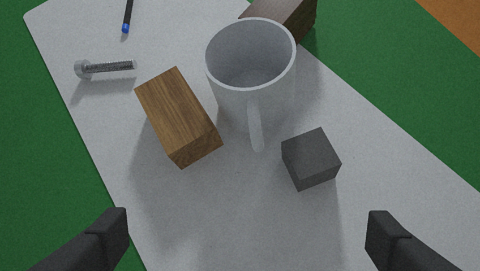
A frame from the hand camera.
- The block at (178, 118) or the bolt at (89, 69) — which is the hand nearer to? Answer in JSON.
- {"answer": "block"}
- What's the sideways correction so the jaws line up with the pencil? [inches] Answer in JSON. Positive means right.
- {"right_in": -6.4}
- fingertips to the pencil, forward component along the tool axis only? [inches] Answer in JSON.
- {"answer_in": 11.9}
- Hey, is the block at (310, 159) within 10 inches of your fingertips right now? Answer in JSON.
- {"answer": true}
- Would the gripper have to move left or right to meet the block at (286, 14)? Answer in JSON.
- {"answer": "right"}
- left/right + up/down from the gripper's centerline to pixel (193, 40)
[inches] Answer in JSON. Use signs: + is right and up.
- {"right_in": -2.7, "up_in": 3.9}
- Which way to pixel (155, 219) from the tool tip, left or right? Answer in JSON.
- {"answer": "left"}
- Must the end effector translate rightward to align with pixel (199, 218)? Answer in JSON.
- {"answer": false}
